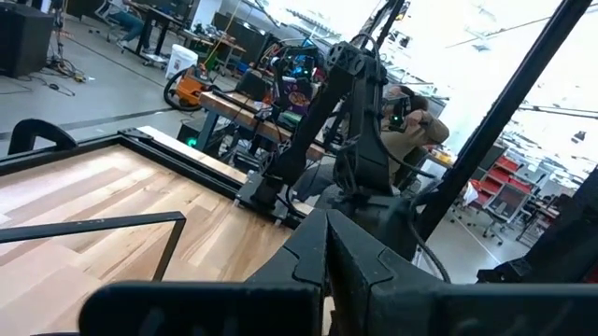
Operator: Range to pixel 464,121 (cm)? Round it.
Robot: 474
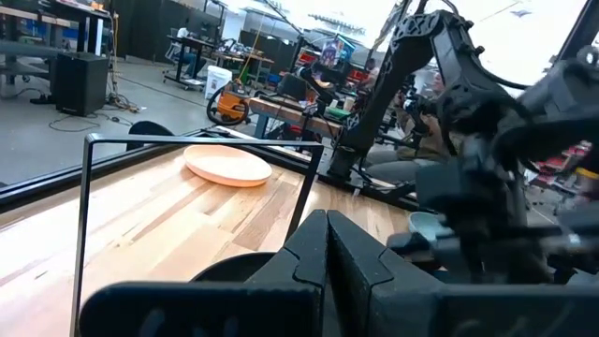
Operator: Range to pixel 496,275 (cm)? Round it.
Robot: 23
